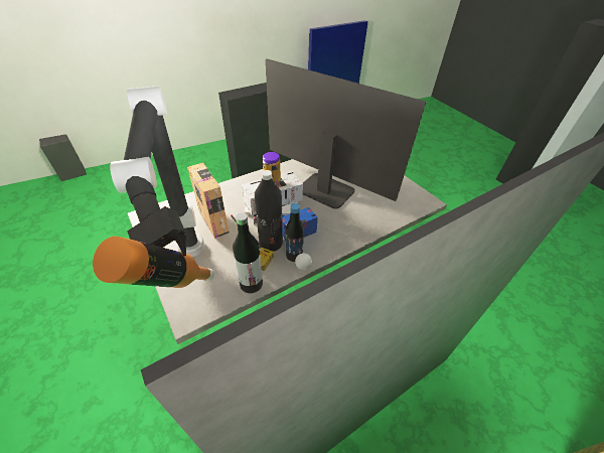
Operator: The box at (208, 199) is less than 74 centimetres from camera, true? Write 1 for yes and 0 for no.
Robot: 0
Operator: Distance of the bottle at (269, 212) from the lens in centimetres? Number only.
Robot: 103.4
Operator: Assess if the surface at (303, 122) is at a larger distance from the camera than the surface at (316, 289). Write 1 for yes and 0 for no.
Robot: 1
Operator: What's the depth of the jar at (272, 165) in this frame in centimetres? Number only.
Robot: 117.9
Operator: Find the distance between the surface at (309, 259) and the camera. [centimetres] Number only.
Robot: 108.0
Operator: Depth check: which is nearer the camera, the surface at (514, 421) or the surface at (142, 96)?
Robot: surface at (142, 96)
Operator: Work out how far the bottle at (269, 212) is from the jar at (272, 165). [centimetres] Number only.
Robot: 23.0
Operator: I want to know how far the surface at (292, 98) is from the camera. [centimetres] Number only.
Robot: 124.6
